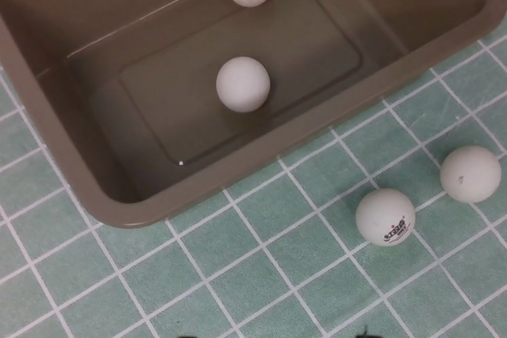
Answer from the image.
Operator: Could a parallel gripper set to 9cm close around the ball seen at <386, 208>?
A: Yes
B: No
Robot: A: Yes
